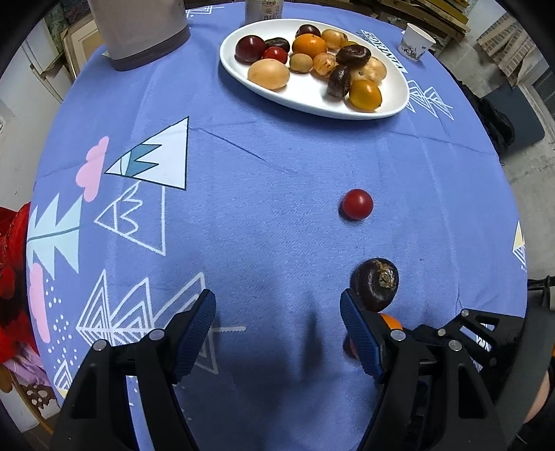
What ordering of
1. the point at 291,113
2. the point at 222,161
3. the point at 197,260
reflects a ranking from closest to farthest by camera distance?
the point at 197,260, the point at 222,161, the point at 291,113

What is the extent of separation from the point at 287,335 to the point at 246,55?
307 millimetres

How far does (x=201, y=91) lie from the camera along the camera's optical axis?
0.696 feet

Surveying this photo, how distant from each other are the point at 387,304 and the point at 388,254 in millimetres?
50

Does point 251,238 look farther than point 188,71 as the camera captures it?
No

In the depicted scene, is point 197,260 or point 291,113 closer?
point 197,260

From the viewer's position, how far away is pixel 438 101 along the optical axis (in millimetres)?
268

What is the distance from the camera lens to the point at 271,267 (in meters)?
0.172

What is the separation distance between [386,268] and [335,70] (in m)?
0.209

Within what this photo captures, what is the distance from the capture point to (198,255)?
16.9 cm

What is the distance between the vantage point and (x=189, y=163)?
188 mm

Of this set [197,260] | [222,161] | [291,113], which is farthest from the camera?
[291,113]

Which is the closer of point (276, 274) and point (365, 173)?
point (276, 274)

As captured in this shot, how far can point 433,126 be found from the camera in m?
0.243

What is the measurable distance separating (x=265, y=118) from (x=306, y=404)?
0.933 ft

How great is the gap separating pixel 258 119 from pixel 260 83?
0.041 metres

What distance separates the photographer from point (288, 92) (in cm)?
21.2

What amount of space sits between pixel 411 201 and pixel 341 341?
162 mm

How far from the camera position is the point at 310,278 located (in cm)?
17.3

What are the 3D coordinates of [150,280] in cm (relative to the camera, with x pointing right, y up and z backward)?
(-11.1, -4.6, -15.9)

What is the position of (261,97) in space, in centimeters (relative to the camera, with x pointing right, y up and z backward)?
(-1.8, 14.6, -21.3)

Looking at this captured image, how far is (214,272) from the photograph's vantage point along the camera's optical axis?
167 millimetres

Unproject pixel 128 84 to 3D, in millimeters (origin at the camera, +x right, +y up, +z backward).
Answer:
(-226, 220, -214)
